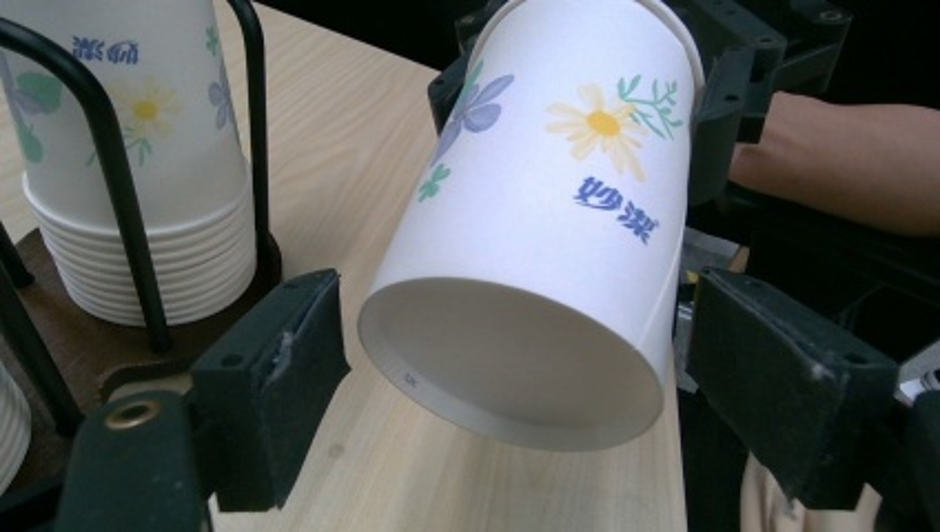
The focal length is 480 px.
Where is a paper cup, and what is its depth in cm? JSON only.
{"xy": [519, 304], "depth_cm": 7.2}
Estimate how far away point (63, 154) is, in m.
0.14
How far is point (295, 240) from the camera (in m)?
0.27
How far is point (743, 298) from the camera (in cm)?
8.2
